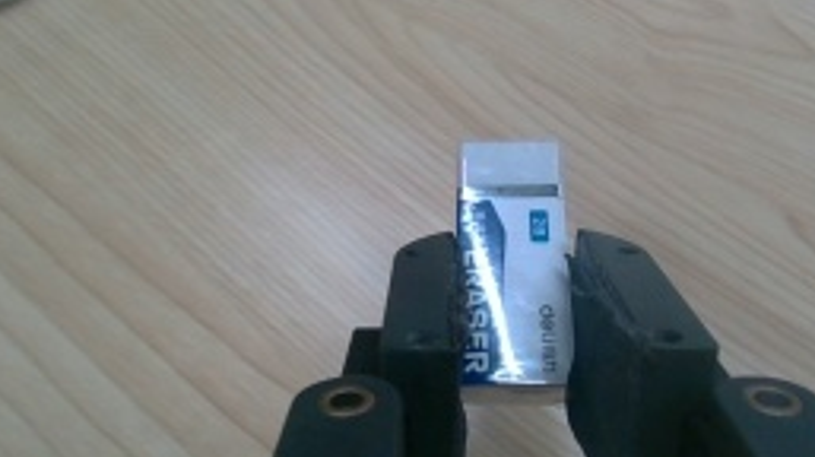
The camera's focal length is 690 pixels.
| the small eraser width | 1.4 cm |
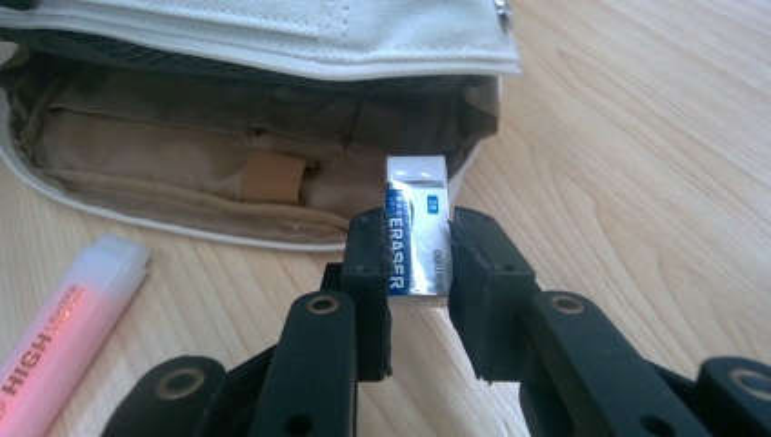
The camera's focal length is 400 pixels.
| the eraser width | 1.4 cm |
